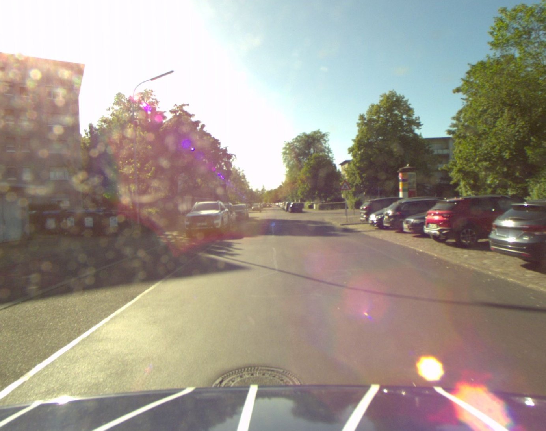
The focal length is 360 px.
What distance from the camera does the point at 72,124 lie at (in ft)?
115

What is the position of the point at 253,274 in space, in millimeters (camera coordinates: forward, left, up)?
(8662, 512, -1423)

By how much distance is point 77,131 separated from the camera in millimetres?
35367

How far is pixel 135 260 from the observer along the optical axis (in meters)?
11.5

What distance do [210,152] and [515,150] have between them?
27.4 metres

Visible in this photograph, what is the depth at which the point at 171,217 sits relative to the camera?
84.1 ft

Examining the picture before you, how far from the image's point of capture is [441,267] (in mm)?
9311

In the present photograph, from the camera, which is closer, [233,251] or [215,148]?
[233,251]

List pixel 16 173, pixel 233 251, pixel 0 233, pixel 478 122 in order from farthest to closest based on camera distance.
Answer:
pixel 16 173 > pixel 478 122 > pixel 0 233 > pixel 233 251

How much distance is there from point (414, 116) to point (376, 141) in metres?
6.58

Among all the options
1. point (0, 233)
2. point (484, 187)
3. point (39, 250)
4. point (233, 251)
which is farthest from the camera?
point (484, 187)

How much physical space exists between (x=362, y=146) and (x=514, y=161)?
4304 cm

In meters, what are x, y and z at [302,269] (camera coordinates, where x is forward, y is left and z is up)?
(9.17, -0.70, -1.37)

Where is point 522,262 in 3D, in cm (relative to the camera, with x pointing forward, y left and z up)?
(722, -479, -89)

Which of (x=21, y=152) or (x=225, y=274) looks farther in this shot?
(x=21, y=152)

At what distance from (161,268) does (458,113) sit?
2339 cm

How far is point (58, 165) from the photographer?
34567 mm

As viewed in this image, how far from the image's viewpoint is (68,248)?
45.9 feet

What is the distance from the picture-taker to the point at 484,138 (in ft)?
60.0

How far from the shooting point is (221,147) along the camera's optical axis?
1697 inches

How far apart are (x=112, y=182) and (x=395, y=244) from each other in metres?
18.1

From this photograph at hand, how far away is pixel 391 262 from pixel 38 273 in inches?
379
